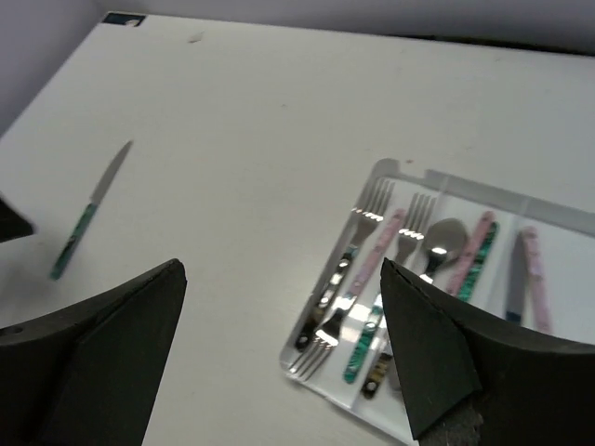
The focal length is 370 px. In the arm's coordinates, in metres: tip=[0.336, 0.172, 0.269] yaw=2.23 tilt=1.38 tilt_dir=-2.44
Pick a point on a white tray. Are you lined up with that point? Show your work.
White tray: pixel (394, 169)
Spot straight below the gripper: (340, 360)
Offset right in the image: about 0.077 m
Offset up in the image: about 0.211 m
Image right, in the arm's axes = (cos(yaw), sin(yaw)) = (cos(2.23), sin(2.23)) = (-0.612, 0.790)
Image up, in the arm's axes = (-sin(yaw), cos(yaw)) = (-0.790, -0.612)
Move = offset right * image right + offset up * image up = 0.077 * (-0.612, 0.790) + 0.211 * (-0.790, -0.612) = (-0.214, -0.068) m
Target = tip + move = (0.336, 0.172) + (-0.214, -0.068) = (0.122, 0.104) m
Distance to move = sqrt((-0.214)^2 + (-0.068)^2) = 0.225 m
Lined up (within 0.02 m)? 0.225 >= 0.02, so no
